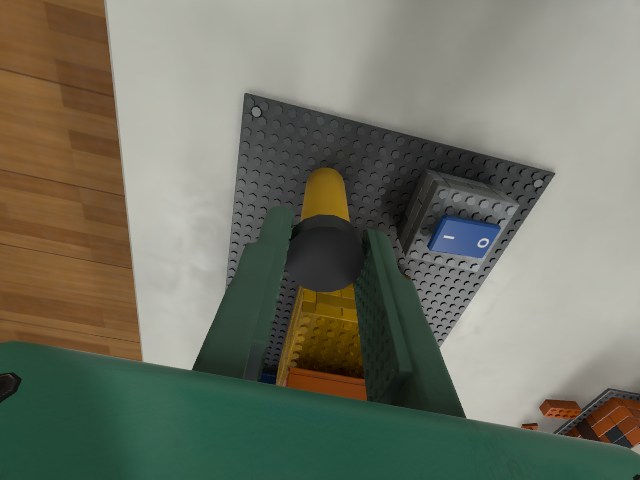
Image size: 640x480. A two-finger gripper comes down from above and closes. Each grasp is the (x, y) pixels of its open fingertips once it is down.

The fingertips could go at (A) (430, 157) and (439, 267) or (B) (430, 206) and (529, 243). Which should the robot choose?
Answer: A

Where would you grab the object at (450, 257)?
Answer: [[422, 263], [482, 161]]

